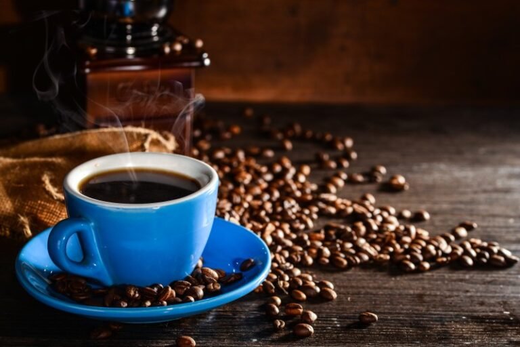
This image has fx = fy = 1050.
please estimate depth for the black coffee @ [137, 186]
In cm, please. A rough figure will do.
Its depth is about 61 centimeters.
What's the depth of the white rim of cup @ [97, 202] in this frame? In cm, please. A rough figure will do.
57 centimeters.
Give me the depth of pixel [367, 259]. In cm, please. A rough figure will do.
Looks like 70 centimeters.
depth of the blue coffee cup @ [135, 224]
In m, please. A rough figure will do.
0.57 meters, roughly.
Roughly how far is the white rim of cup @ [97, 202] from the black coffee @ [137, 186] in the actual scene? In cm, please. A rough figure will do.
They're about 5 centimeters apart.
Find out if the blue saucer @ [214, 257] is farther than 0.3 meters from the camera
yep
